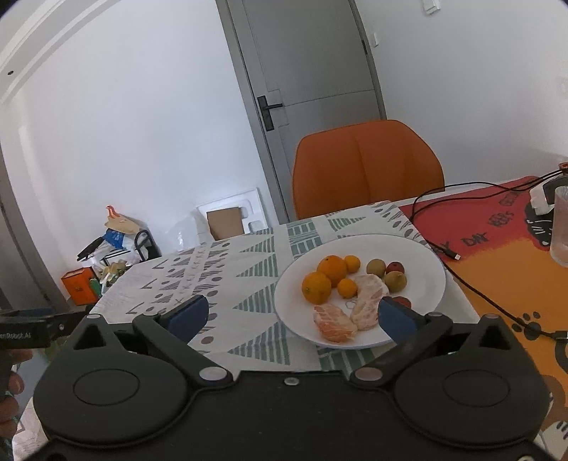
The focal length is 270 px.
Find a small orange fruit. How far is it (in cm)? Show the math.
Location: (316, 285)
Edges: (309, 302), (323, 274)
Span in pixels = sqrt((323 - 309)^2 + (302 - 274)^2) = 31 px
Actual span ≈ 3.8 cm
Depth = focal length * actual span / span in pixels = 270 * 3.8 / 31 = 33.1 cm
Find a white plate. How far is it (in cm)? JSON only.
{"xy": [425, 288], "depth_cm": 27.2}
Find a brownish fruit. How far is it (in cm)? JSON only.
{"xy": [395, 279], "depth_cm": 29.6}
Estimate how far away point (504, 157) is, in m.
0.637
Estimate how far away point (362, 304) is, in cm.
28.7
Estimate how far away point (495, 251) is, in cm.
31.8
